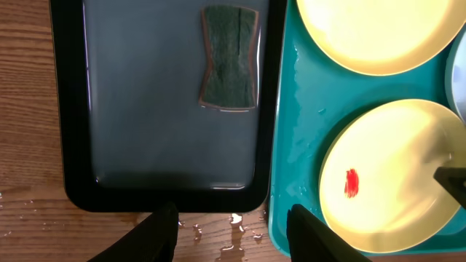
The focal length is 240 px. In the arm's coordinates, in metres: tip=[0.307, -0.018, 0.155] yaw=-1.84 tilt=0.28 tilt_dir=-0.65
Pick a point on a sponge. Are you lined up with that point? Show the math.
Sponge: at (229, 59)
Going straight down, the gripper lands at: (216, 134)
Error right in the picture: about 0.012 m
Error up in the picture: about 0.075 m
Picture right, in the arm's axes = (cos(yaw), sin(yaw)) = (cos(-1.84), sin(-1.84)) = (-0.266, -0.964)
Picture up, in the arm's axes = (-sin(yaw), cos(yaw)) = (0.964, -0.266)
Move = error right * picture right + error up * picture up = 0.012 * (-0.266, -0.964) + 0.075 * (0.964, -0.266) = (0.069, -0.032) m
Target = tip + move = (0.307, -0.018) + (0.069, -0.032) = (0.376, -0.050) m
Length of the move = sqrt(0.069^2 + (-0.032)^2) = 0.076 m
Lined up (within 0.02 m)? 0.076 >= 0.02, so no
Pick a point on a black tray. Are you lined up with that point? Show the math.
Black tray: at (67, 109)
Going straight down, the gripper lands at: (216, 134)
Error right in the picture: about -0.130 m
Error up in the picture: about 0.031 m
Picture right, in the arm's axes = (cos(yaw), sin(yaw)) = (cos(-1.84), sin(-1.84)) = (-0.266, -0.964)
Picture up, in the arm's axes = (-sin(yaw), cos(yaw)) = (0.964, -0.266)
Move = error right * picture right + error up * picture up = -0.130 * (-0.266, -0.964) + 0.031 * (0.964, -0.266) = (0.064, 0.117) m
Target = tip + move = (0.307, -0.018) + (0.064, 0.117) = (0.371, 0.099) m
Length of the move = sqrt(0.064^2 + 0.117^2) = 0.133 m
Lined up (within 0.02 m)? 0.133 >= 0.02, so no
